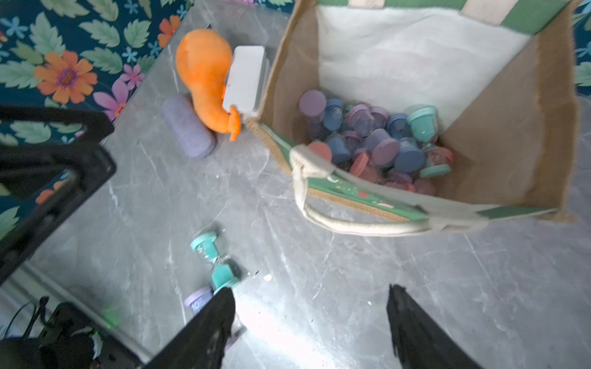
How far left or right of the fingertips is the bag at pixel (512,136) (m)? A rough figure will do. Number only. Count left as positive. -0.20
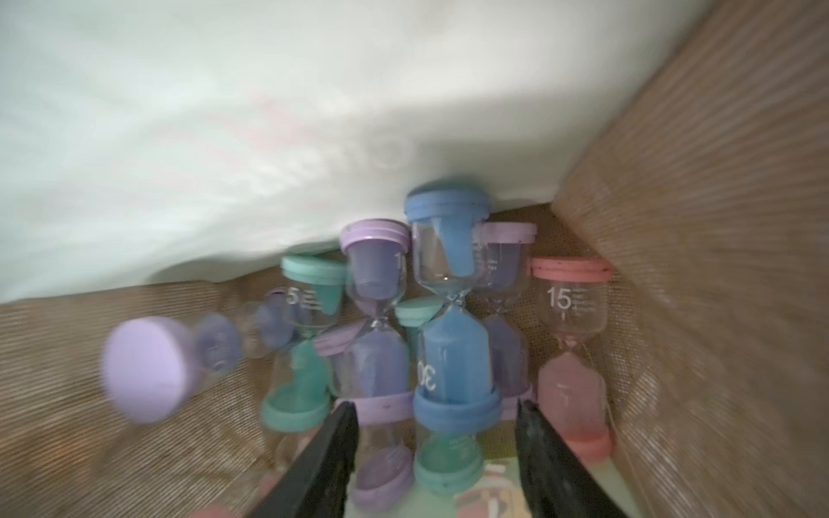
How far left or right of the fingertips is the pink hourglass at pixel (571,295) (m)? A rough figure will do. Number only. Count left as positive. -0.07
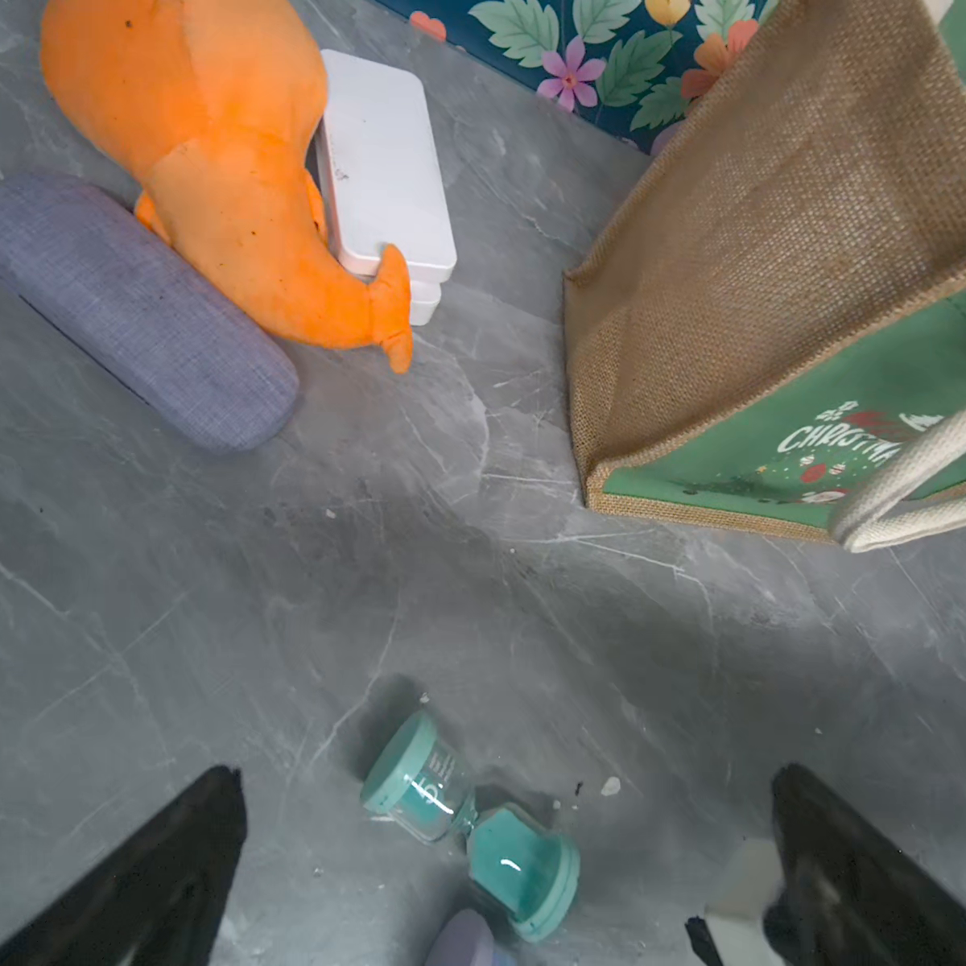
How far left or right of the fingertips is the orange plush toy (m)? A rough figure will do. Number only. Use signs: + is left. 0.15
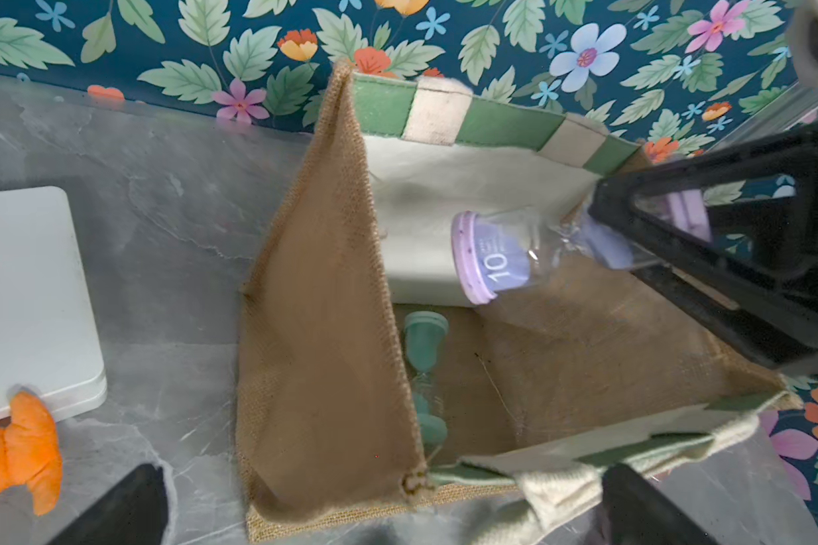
How far left or right of the fingertips is the canvas bag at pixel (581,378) (m)? A rough figure will do. Number only. Count left as positive. -0.16
